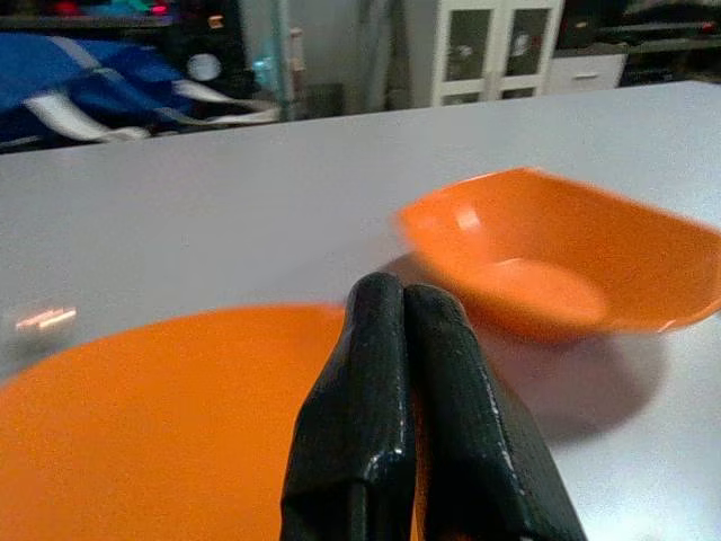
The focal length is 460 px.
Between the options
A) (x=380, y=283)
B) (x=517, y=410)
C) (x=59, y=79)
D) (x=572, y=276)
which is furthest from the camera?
(x=59, y=79)

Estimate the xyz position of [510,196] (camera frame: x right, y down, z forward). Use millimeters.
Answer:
(111, -55, 349)

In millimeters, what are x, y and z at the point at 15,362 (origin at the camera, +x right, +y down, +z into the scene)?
(-194, 52, 250)

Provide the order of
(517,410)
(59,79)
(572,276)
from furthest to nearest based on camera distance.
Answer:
(59,79)
(572,276)
(517,410)

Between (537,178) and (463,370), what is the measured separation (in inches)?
12.64

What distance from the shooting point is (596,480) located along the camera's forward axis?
19.9 centimetres

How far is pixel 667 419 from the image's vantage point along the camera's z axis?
0.224m

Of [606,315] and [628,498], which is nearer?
[628,498]

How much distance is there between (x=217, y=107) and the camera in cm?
77.9

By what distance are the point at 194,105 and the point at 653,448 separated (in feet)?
2.613

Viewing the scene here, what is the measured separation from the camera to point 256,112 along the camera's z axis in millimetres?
786

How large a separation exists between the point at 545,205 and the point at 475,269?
8.1 cm

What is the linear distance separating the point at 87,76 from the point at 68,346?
1.873 feet

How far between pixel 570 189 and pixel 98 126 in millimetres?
644

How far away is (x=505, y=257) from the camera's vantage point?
1.110ft

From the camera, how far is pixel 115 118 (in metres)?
0.697

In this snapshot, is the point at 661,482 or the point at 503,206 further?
the point at 503,206

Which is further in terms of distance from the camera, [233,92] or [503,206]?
[233,92]

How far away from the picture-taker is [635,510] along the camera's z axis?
0.615ft

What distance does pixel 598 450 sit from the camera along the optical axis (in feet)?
0.694

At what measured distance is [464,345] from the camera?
0.238 feet

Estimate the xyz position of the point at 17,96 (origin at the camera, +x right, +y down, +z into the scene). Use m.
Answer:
(-0.466, -0.230, 0.606)

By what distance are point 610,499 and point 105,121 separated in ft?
2.535
